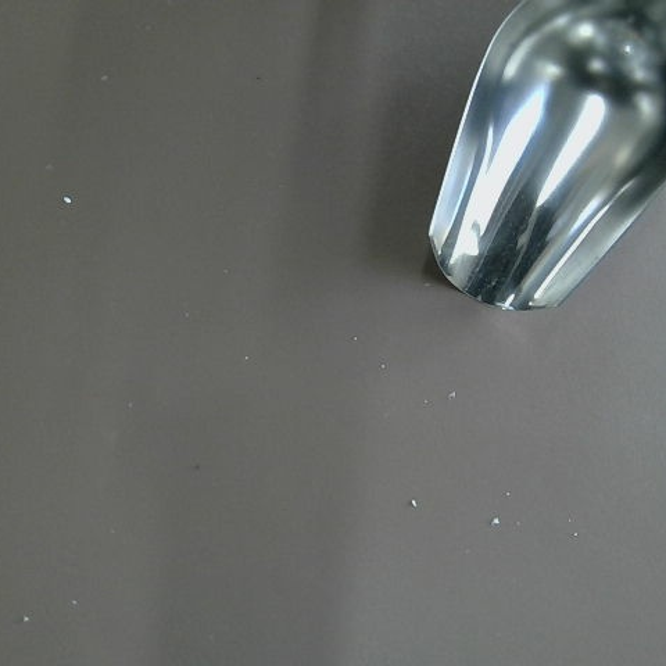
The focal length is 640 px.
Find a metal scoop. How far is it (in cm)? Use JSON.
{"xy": [591, 97], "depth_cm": 29.0}
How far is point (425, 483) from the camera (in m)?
0.309
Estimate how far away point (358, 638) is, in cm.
30.7
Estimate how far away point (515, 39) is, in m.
0.278
